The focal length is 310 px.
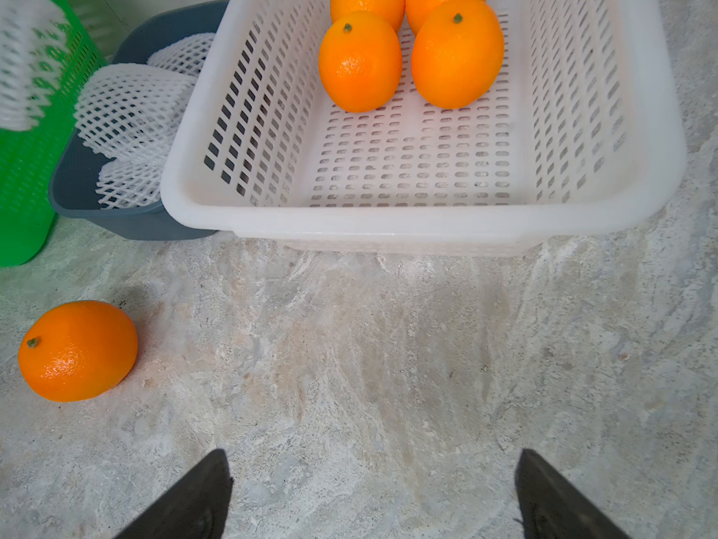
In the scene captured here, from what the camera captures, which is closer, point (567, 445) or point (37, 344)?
point (567, 445)

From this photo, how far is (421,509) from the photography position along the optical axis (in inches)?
7.51

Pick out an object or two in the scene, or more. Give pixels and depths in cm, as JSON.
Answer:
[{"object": "table", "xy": [419, 375], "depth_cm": 22.1}]

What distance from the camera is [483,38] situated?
0.813ft

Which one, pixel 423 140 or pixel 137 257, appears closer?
pixel 423 140

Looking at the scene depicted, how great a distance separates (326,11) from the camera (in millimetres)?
353

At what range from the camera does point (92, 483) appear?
0.827 ft

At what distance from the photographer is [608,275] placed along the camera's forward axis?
215mm

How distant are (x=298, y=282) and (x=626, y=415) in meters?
0.24

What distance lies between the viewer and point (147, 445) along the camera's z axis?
0.25 m

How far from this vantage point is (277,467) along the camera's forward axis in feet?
0.73

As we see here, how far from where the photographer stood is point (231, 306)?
282 millimetres

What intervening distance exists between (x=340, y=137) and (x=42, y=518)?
0.39m

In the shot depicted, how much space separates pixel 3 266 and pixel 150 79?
0.26 meters

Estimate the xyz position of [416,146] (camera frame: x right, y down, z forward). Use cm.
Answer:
(5.2, -10.3, 28.8)

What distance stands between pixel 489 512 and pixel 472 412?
0.173 feet

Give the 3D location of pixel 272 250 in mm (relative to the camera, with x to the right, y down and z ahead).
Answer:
(-79, -15, 293)
